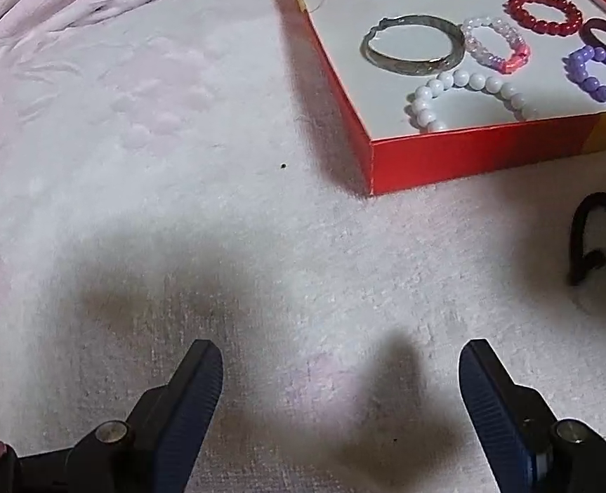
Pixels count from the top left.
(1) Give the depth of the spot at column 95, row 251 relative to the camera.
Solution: 7.6 inches
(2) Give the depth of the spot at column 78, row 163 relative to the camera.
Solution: 9.0 inches
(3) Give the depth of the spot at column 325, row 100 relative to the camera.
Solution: 9.1 inches
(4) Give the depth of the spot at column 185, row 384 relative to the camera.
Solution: 3.8 inches
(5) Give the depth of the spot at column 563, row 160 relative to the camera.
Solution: 7.2 inches
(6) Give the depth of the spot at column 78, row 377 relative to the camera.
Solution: 6.2 inches
